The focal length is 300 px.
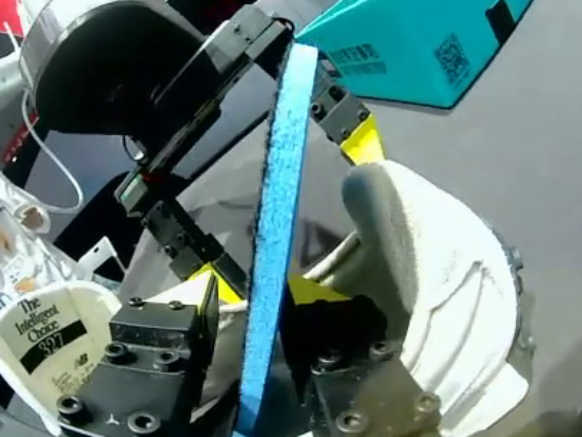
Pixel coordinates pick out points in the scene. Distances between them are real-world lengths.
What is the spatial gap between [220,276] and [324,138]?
0.35 metres

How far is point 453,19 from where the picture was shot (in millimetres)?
236

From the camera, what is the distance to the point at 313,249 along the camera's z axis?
0.29 meters

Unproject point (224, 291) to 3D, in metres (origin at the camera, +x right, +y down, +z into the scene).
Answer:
(-0.034, 0.039, 0.156)

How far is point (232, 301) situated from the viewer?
0.15m

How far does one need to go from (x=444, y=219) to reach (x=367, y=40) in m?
0.31

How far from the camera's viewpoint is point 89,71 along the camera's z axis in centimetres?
8.5

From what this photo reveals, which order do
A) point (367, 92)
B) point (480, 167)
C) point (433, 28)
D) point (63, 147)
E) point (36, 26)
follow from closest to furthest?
point (36, 26) → point (480, 167) → point (433, 28) → point (367, 92) → point (63, 147)

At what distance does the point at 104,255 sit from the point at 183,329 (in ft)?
6.50

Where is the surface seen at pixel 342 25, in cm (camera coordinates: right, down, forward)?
(7.2, -23.4, 31.9)

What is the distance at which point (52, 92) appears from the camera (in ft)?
0.26

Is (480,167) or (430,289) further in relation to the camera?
(480,167)

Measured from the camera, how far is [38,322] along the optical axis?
0.279 feet

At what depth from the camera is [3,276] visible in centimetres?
77.2

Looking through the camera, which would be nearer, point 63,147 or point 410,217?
point 410,217

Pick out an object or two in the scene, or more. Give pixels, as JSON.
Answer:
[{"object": "insole", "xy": [270, 204]}]

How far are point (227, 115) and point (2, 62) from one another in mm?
2164

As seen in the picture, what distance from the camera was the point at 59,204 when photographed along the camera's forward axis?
2.23 m
